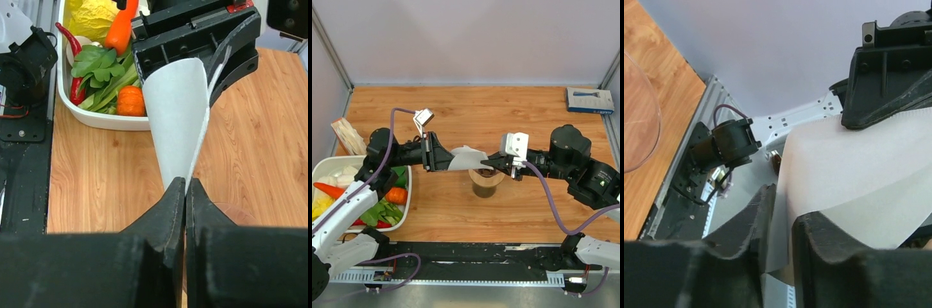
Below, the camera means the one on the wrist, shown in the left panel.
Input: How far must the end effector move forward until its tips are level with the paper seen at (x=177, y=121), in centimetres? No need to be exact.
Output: 4 cm
